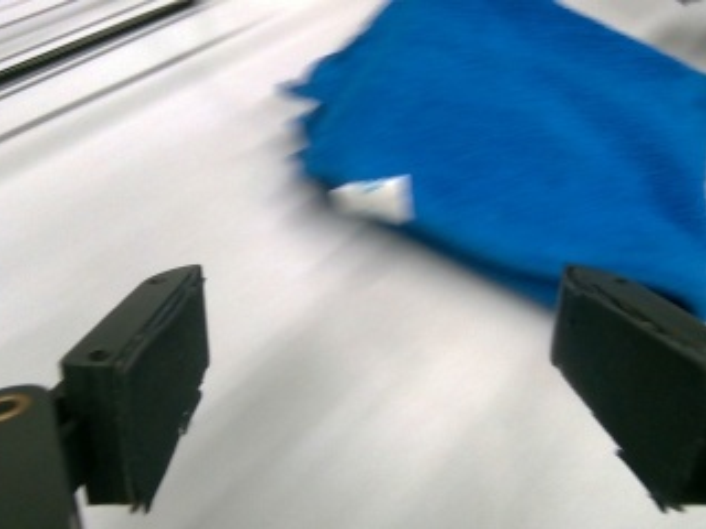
Question: Depth of point (x=38, y=422) from the viewer? Measure in centimetres.
Answer: approx. 5.9 cm

Question: Depth of point (x=294, y=166) from the viewer? Measure in centimetres.
Answer: approx. 18.5 cm

Question: Depth of point (x=309, y=228) from the viewer? Measure in centimetres.
Answer: approx. 17.2 cm

Question: Depth of point (x=594, y=336) from the viewer? Measure in centimetres.
Answer: approx. 8.7 cm

Question: Depth of point (x=232, y=230) from the viewer? Measure in centimetres.
Answer: approx. 16.7 cm

Question: Depth of point (x=215, y=76) from the viewer? Measure in centimetres.
Answer: approx. 20.1 cm

Question: distance from camera to point (x=360, y=358)? Measure in centimetres.
Answer: approx. 15.3 cm

Question: Could you tell me how far apart point (x=594, y=336) and point (x=360, y=358) really are? Measure in centimetres.
Answer: approx. 7.9 cm

